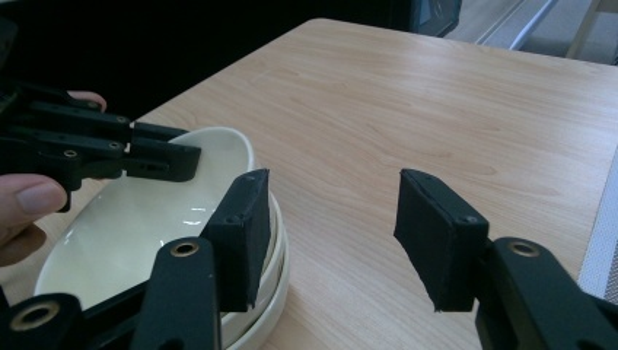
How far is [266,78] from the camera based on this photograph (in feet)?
1.559

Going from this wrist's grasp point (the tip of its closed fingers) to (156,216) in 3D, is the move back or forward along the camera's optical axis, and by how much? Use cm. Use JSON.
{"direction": "forward", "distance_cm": 8.9}

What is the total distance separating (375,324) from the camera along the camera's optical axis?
8.31 inches

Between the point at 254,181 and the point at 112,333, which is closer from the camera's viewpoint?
the point at 112,333

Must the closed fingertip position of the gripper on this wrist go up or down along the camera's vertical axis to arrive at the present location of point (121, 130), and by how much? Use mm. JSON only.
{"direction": "up", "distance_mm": 34}

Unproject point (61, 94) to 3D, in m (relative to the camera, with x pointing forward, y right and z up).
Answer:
(0.194, -0.152, 0.050)

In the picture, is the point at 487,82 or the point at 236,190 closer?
the point at 236,190

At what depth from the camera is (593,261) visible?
220mm

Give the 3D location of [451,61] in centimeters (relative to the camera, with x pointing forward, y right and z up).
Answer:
(43.7, 19.8, 15.6)

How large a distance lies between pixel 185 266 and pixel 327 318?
0.588 ft

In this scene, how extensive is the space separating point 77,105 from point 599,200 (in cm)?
38.6

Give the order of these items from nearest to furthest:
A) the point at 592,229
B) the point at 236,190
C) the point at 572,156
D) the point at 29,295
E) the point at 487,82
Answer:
the point at 236,190 < the point at 592,229 < the point at 29,295 < the point at 572,156 < the point at 487,82

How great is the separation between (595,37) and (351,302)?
5.536 ft

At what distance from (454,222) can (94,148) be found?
0.174m

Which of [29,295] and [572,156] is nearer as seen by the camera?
[29,295]

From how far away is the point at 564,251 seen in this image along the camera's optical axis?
22.8 centimetres

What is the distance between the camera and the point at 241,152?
181mm

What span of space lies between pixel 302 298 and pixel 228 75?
383 millimetres

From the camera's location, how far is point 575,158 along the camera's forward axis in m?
0.287

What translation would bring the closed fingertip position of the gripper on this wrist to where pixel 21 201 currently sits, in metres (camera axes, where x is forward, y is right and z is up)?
(0.026, -0.135, -0.006)

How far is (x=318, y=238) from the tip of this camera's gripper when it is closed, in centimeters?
15.9

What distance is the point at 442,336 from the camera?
20.0 cm

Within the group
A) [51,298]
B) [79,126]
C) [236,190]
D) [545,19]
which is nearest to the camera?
[51,298]

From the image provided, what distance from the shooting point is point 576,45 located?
4.202ft

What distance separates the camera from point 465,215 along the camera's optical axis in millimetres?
70

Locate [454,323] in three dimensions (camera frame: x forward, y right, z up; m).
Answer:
(0.205, 0.095, -0.097)

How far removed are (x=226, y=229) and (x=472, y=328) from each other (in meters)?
0.199
